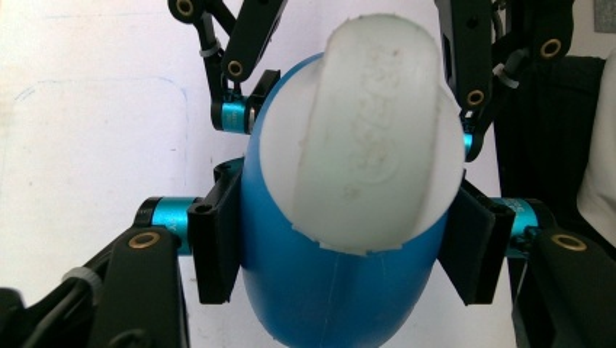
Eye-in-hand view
Depth of the blue wall @ (x=327, y=290) from the viewer?
(A) 8.1 cm
(B) 12.7 cm
(A) 8.1 cm

What's the depth of the cap @ (x=363, y=138) in this frame?
(A) 9.4 cm
(B) 2.5 cm
(C) 3.9 cm
(D) 6.1 cm
(D) 6.1 cm

how far behind the surface at (x=496, y=266), depth-wise, is the surface at (x=279, y=38)?
(A) 16.4 cm
(B) 35.3 cm
(C) 11.2 cm
(D) 24.1 cm
(D) 24.1 cm

